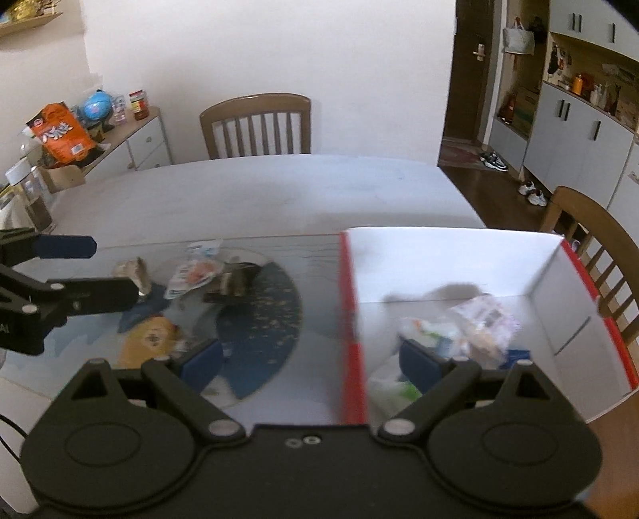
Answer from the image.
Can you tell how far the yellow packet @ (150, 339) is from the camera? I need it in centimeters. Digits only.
26.6
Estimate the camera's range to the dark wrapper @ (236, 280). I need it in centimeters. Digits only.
33.8
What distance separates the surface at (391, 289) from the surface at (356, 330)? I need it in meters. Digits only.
0.140
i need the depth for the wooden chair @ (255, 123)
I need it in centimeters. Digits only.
115.3
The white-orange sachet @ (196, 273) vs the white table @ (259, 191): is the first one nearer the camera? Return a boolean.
true
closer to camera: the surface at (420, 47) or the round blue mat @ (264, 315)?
round blue mat @ (264, 315)
